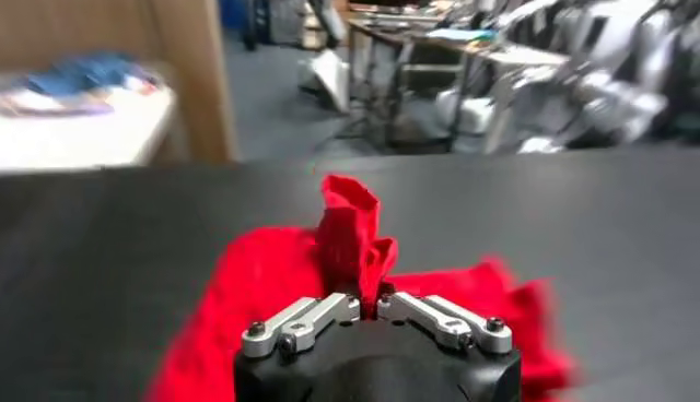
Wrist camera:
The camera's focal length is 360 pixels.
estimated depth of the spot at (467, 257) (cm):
41.5
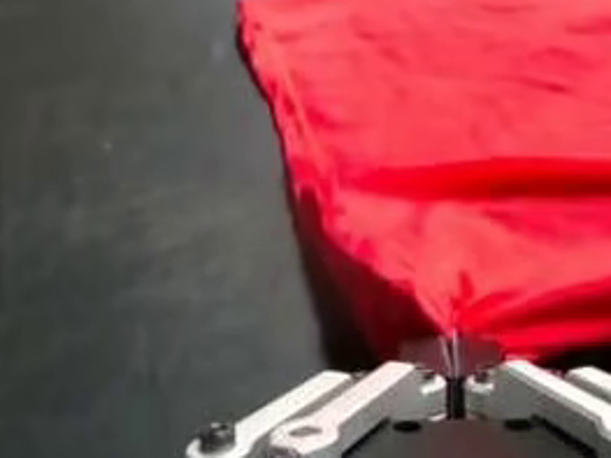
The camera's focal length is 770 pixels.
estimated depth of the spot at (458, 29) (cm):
39.2
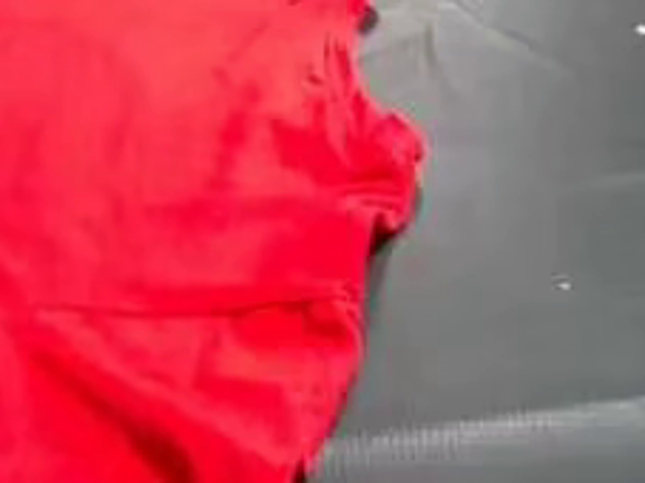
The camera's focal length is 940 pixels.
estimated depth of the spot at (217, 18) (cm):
51.1
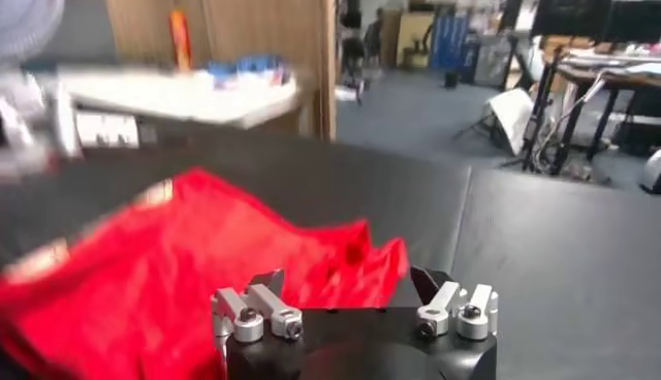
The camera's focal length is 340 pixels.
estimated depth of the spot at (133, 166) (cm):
59.9
